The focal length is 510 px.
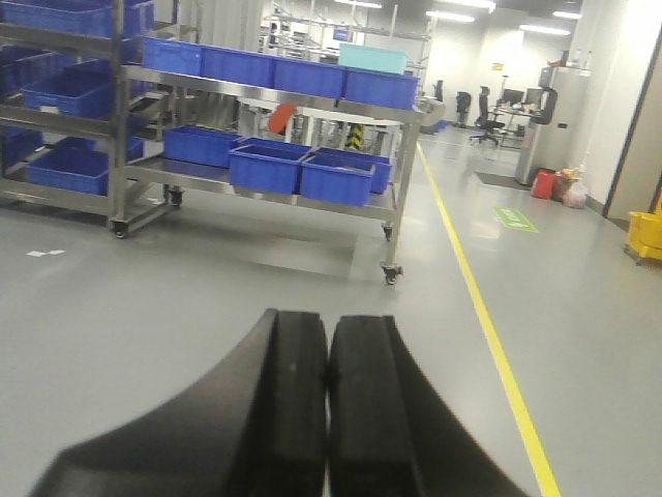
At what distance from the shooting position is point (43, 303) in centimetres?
197.9

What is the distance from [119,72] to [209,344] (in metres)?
1.438

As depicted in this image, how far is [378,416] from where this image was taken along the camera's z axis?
80 mm

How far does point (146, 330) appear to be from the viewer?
1.905 m

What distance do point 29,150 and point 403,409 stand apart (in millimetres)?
3449

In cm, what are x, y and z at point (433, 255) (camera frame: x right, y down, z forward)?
(70.7, 18.0, 316.0)

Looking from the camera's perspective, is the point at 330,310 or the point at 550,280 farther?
the point at 550,280

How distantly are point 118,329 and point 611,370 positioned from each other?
199.5 centimetres

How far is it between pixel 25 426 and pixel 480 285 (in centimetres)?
220.6

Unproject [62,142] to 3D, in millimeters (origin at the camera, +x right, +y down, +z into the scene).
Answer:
(-1496, -488, 3006)

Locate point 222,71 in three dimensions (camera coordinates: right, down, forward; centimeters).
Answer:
(-46.1, -73.7, 245.7)

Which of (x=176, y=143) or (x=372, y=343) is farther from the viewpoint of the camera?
(x=176, y=143)

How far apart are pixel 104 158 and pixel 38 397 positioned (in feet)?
6.057

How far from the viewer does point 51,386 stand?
5.081 feet

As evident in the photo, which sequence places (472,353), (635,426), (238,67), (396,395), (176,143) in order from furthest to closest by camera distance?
(176,143) > (238,67) > (472,353) > (635,426) > (396,395)

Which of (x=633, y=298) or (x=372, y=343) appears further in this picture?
(x=633, y=298)

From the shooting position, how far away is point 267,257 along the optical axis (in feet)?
8.942

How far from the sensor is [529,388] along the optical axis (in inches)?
75.28

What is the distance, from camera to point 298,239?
9.976 feet

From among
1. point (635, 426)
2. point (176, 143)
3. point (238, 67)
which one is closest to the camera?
point (635, 426)

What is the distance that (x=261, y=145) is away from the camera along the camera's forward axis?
9.395ft

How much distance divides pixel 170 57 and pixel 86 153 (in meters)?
0.932

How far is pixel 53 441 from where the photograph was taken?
4.424ft
